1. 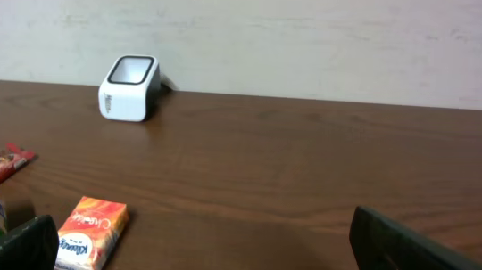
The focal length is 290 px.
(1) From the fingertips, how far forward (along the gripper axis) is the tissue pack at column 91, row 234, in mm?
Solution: Around 131 mm forward.
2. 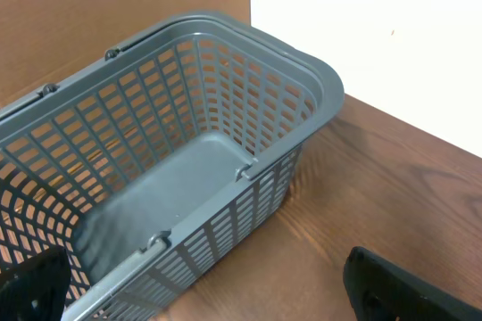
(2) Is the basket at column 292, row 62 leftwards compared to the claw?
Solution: No.
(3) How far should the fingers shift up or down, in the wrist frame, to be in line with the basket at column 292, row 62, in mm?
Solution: 25 mm up.
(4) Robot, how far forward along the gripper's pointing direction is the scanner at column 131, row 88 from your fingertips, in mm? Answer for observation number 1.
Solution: Approx. 405 mm.
